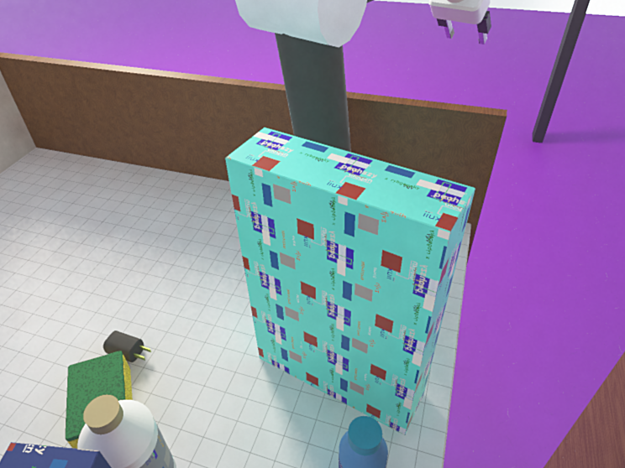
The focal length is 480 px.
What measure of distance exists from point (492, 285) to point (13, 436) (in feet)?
5.288

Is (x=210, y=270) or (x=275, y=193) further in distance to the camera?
(x=210, y=270)

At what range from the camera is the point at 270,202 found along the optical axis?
41.7 cm

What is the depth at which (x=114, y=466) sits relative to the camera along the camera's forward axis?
0.419 meters

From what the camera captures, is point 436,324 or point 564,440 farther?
point 564,440

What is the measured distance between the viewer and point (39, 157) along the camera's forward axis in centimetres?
99.1

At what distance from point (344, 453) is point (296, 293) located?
153 millimetres

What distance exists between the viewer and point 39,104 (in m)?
0.932

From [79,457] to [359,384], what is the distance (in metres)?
0.285

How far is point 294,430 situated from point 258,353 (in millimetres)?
114

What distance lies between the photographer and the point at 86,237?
2.623ft

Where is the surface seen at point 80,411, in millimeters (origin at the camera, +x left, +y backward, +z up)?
(255, -525, -195)

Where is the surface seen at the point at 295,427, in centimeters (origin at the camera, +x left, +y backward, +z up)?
(2.0, -55.0, -22.1)

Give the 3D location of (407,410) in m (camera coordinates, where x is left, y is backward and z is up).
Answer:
(-0.099, -0.505, -0.184)

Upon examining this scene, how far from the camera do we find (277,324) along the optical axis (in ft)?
1.770

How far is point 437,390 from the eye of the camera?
0.580 metres

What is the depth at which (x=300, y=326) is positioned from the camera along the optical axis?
1.696ft

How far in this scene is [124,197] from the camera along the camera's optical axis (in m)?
0.880

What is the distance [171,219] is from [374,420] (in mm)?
534

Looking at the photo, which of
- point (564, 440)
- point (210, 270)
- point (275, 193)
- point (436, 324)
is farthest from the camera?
point (564, 440)

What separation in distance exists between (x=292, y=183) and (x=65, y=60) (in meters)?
0.697

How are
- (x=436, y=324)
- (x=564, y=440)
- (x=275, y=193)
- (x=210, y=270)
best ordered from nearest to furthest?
(x=275, y=193) → (x=436, y=324) → (x=210, y=270) → (x=564, y=440)
